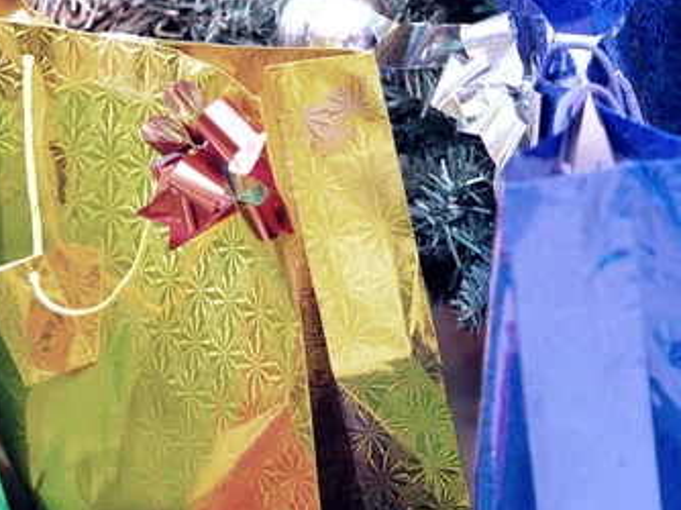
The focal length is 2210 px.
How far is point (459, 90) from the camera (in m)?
0.93
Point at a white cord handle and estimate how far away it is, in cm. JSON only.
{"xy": [37, 215], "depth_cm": 100.6}
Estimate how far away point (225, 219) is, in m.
0.93
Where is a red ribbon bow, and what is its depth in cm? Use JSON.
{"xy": [211, 168], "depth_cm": 90.9}
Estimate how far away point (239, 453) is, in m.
0.96
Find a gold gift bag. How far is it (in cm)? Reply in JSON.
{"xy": [219, 388], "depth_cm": 96.0}
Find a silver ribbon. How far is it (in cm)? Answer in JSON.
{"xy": [490, 88], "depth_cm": 91.2}
